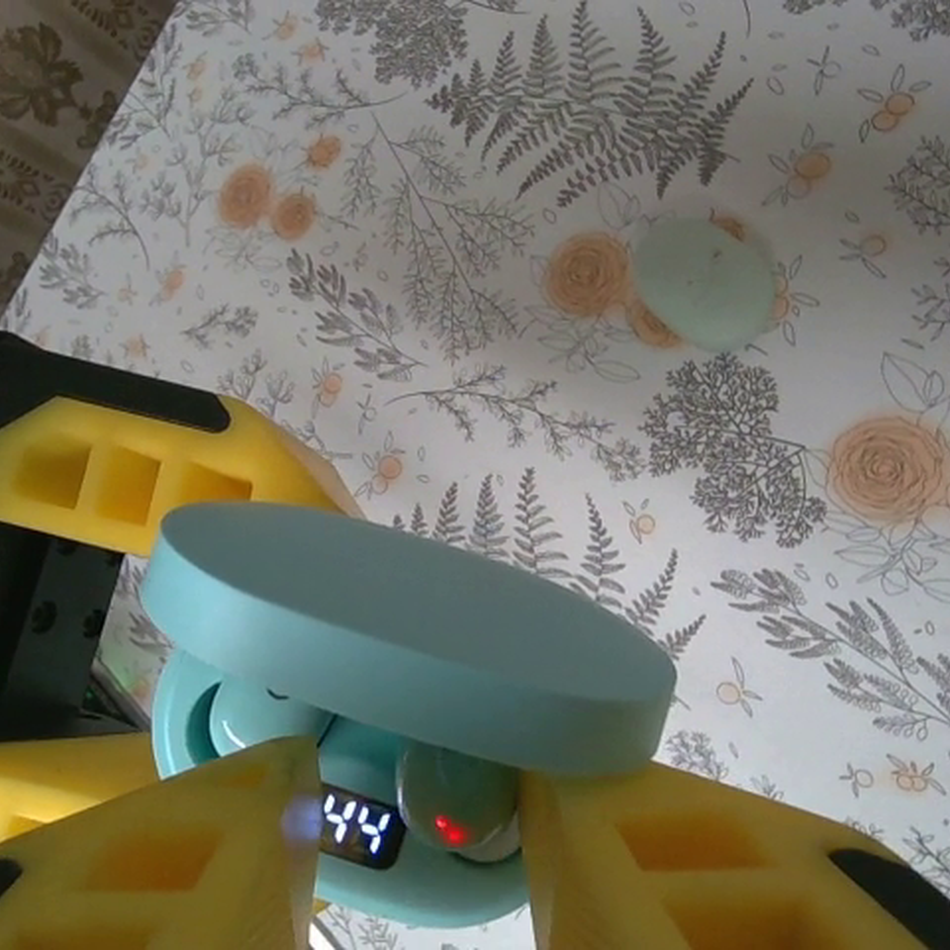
Operator: Considering only up and down in the image, which one takes the gripper toward the case at pixel (365, 673)?
Robot: Up
Operator: The location of the lit display at pixel (361, 828): how do I move the red-lit earbud at pixel (458, 822) there, using the camera's left/right, up/down and forward/back? Measure in mm.
Robot: 12mm left / 5mm down / 9mm forward
